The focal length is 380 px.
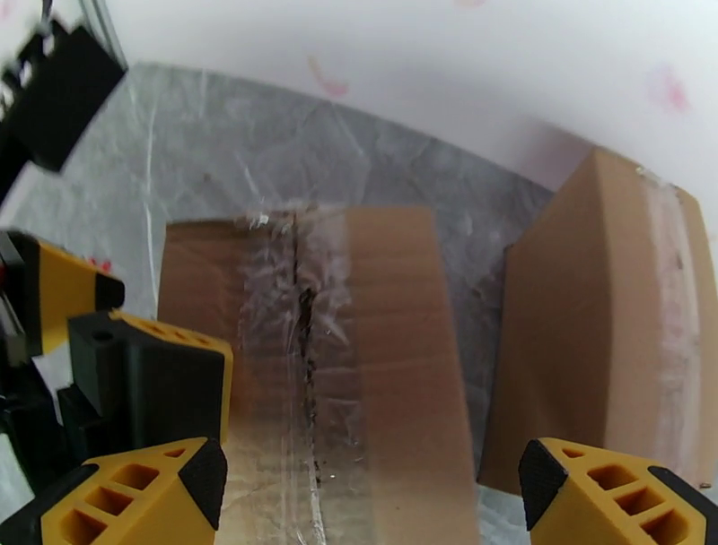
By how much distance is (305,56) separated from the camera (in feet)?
1.20

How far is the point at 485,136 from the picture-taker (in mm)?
379

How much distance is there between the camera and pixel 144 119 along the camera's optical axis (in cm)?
39.2

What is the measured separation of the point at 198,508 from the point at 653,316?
228mm

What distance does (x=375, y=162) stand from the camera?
38.8 cm

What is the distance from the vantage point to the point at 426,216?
179mm

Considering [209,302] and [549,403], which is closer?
[209,302]

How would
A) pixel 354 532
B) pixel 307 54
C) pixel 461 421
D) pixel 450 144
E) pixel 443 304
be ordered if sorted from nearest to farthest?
1. pixel 354 532
2. pixel 461 421
3. pixel 443 304
4. pixel 307 54
5. pixel 450 144

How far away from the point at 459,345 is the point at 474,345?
0.01m

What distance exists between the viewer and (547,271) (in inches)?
10.26

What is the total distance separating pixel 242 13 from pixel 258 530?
461 mm

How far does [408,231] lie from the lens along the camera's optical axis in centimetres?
17.4

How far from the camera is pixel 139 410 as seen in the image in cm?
7.8

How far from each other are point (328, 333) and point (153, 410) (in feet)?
0.27

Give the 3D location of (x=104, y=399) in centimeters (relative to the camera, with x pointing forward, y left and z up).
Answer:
(7.0, 6.5, -3.0)

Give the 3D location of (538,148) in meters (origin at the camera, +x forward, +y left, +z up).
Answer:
(0.360, -0.180, 0.136)

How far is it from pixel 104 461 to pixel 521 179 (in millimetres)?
443

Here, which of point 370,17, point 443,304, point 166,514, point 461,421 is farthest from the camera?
point 370,17

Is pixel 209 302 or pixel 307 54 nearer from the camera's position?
pixel 209 302

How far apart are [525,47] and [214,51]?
0.38 metres

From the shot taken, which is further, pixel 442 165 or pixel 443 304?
pixel 442 165

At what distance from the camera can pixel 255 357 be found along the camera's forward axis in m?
0.14

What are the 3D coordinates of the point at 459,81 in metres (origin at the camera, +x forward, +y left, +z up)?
(0.330, -0.088, 0.192)
